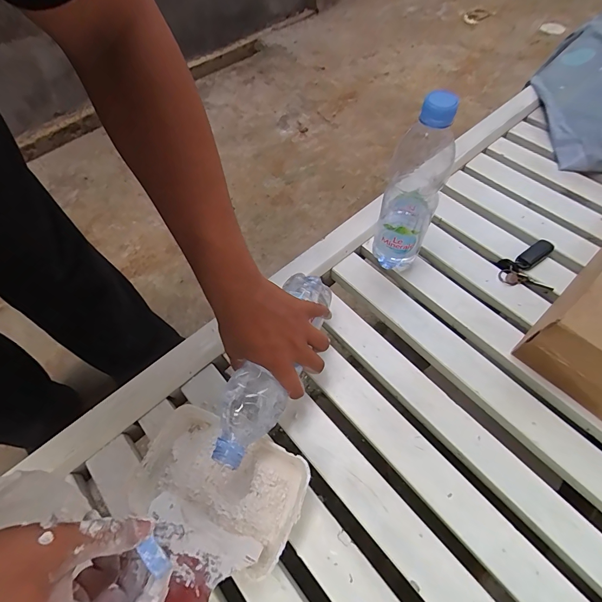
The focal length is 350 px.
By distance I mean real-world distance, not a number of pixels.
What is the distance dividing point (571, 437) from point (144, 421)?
0.508 metres

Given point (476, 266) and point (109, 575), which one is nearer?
point (109, 575)

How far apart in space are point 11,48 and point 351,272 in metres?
1.618

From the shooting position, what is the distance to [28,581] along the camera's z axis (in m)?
0.204

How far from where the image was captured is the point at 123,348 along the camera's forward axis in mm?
665

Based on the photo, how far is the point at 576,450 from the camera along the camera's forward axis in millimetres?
393

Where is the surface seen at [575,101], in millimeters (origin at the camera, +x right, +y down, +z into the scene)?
(527, -384, 664)

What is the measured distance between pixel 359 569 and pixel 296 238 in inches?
34.08

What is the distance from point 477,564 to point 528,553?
5.2cm

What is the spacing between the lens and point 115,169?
1.287 m

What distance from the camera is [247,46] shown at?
1.745 m

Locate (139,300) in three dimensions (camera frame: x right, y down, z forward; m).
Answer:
(-0.333, -0.001, 0.714)

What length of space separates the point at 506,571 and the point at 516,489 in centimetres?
7.8

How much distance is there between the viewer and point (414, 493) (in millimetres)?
377

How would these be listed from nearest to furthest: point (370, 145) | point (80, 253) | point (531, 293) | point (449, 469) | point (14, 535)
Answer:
point (14, 535), point (449, 469), point (531, 293), point (80, 253), point (370, 145)

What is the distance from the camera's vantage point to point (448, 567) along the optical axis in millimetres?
344

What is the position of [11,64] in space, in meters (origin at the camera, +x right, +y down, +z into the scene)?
(-1.077, -0.880, 1.285)

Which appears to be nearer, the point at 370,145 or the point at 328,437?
the point at 328,437

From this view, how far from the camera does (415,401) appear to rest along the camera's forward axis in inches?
16.71

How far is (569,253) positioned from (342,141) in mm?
1030

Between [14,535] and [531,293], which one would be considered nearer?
[14,535]

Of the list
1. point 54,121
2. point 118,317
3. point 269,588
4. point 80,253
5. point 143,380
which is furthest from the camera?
point 54,121

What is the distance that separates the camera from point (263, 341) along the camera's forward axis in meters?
0.337
